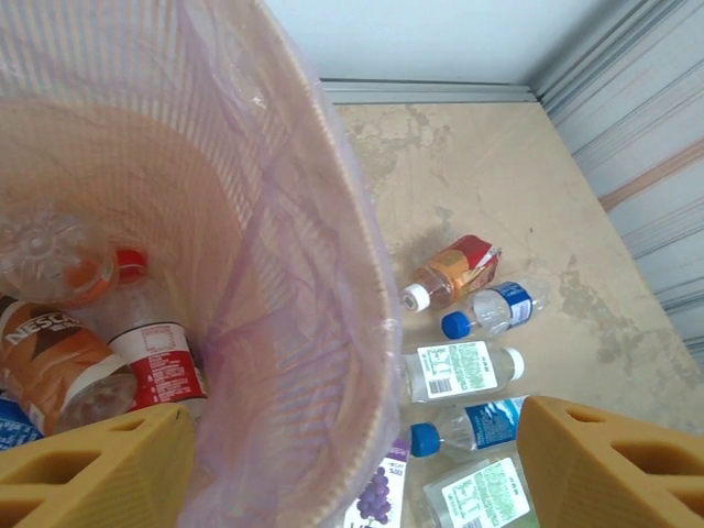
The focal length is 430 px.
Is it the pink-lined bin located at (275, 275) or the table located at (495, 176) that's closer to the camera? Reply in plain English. The pink-lined bin, it seems.
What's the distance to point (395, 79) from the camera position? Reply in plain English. 750 mm or so.
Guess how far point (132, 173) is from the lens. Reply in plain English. The depth is 300 mm.
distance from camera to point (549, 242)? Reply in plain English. That's 677 mm.
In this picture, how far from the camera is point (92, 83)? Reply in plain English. The depth is 232 mm.
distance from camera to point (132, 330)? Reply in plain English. 322 mm or so.
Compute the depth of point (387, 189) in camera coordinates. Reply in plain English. Roughly 583 mm from the viewpoint.
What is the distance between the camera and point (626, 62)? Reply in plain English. 762 mm, roughly.
